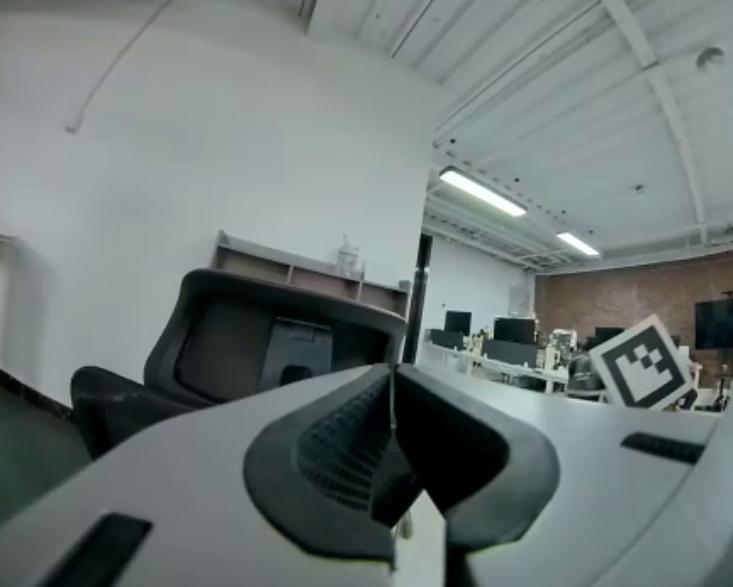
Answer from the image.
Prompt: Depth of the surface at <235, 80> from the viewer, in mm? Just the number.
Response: 974

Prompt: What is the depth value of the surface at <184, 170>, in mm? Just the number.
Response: 936

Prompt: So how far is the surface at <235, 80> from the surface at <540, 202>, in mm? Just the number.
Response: 3578

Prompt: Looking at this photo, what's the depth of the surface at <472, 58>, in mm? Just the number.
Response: 1187

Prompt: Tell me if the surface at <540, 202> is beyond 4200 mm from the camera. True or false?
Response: false

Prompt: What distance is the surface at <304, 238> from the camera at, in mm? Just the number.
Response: 1154

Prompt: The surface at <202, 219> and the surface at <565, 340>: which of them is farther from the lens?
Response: surface at <565, 340>

